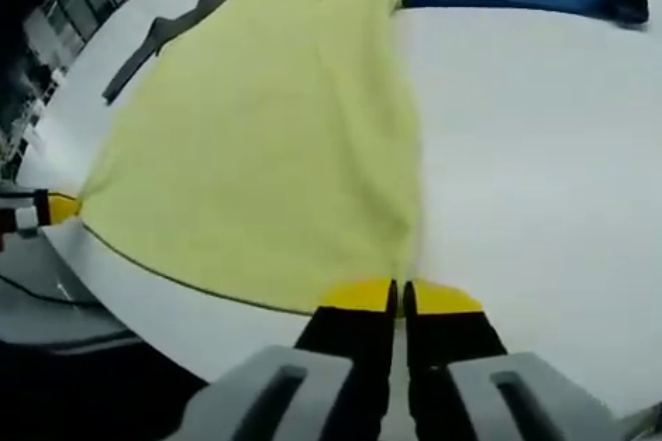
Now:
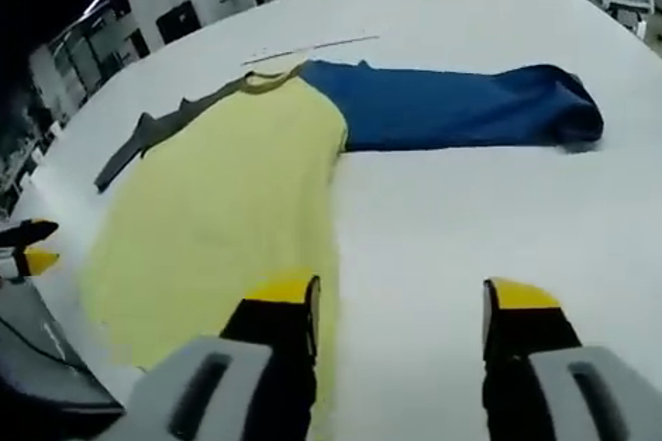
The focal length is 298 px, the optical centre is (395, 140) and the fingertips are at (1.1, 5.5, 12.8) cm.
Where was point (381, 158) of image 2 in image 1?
[438, 13]
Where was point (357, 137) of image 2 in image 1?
out of view
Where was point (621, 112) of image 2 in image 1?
[659, 9]
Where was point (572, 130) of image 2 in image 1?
[623, 7]
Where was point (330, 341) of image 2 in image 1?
[415, 198]
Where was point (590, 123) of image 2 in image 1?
[639, 4]
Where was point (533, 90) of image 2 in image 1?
out of view
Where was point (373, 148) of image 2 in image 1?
[430, 5]
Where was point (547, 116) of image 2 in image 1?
out of view
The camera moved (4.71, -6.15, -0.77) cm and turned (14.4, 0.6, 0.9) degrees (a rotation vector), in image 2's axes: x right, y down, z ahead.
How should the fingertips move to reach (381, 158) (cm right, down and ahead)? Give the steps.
Same point in image 1: (438, 13)
Lens distortion: too large to triangulate
Estimated depth ~ 25.9 cm
Right of the camera = (x - centre x) * depth / focal length = (381 - 395) * 25.9 / 298 = -1.2 cm
Down from the camera = (y - centre y) * depth / focal length = (158 - 140) * 25.9 / 298 = 1.6 cm
Offset = (right, down, depth) - fingertips = (-1.2, 1.6, 25.9) - (1.1, 5.5, 12.8) = (-2.3, -3.9, 13.1) cm
Is that point where the fingertips would close? no
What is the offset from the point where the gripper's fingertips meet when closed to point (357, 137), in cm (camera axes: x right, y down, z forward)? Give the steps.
Same point in image 1: out of view, so can't triangulate
Estimated depth ~ 27.8 cm
Right of the camera = (x - centre x) * depth / focal length = (357 - 395) * 27.8 / 298 = -3.5 cm
Down from the camera = (y - centre y) * depth / focal length = (137 - 140) * 27.8 / 298 = -0.3 cm
Offset = (right, down, depth) - fingertips = (-3.5, -0.3, 27.8) - (1.1, 5.5, 12.8) = (-4.6, -5.8, 15.0) cm
Is that point where the fingertips would close? no
